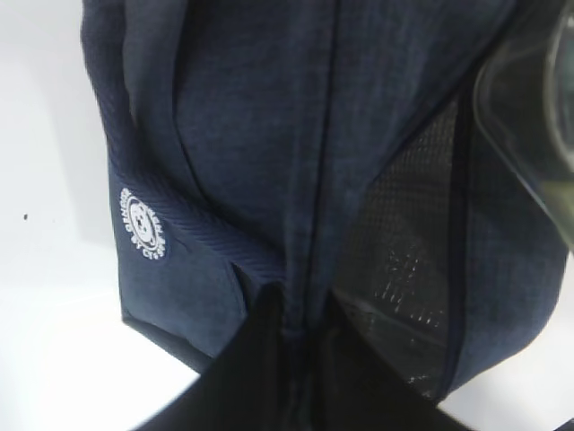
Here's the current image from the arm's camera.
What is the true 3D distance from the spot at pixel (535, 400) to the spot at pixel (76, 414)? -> roughly 36.5 cm
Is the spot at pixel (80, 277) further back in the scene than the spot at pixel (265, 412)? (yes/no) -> yes
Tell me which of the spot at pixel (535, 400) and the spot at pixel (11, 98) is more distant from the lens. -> the spot at pixel (535, 400)
